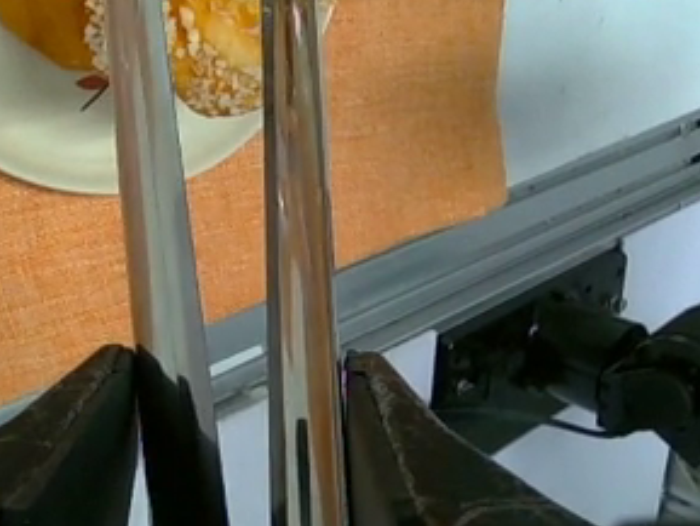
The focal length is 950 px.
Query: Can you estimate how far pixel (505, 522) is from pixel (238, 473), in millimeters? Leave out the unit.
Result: 385
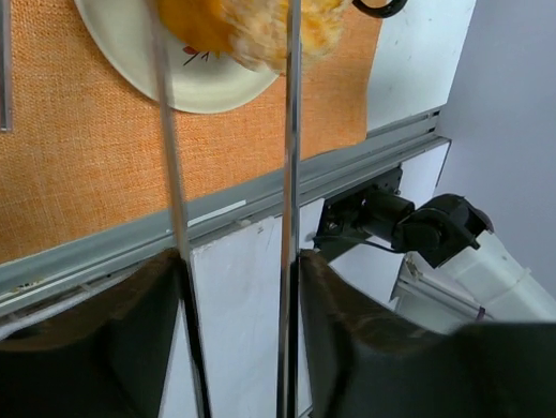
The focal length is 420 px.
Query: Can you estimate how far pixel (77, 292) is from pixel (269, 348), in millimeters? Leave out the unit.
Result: 335
